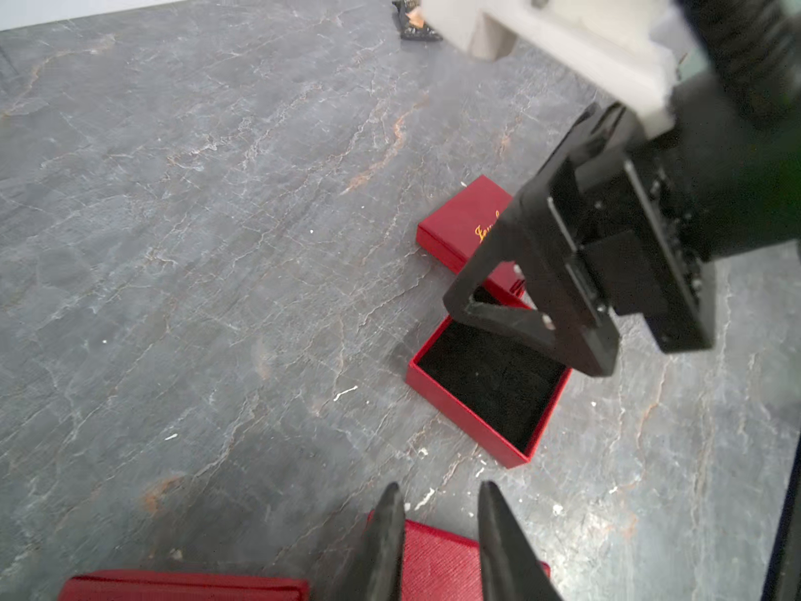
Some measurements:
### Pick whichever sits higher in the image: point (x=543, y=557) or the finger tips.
The finger tips

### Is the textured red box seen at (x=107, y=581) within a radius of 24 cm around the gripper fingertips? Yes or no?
Yes

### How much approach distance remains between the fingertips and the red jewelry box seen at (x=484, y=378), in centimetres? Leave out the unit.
11.5

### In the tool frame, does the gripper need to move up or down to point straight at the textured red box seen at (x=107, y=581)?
down

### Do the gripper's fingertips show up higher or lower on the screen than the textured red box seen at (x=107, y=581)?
Higher

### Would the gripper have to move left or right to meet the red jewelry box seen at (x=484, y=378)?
right

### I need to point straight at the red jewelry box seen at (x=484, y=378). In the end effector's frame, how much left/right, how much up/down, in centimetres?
right 3.0 / down 5.4

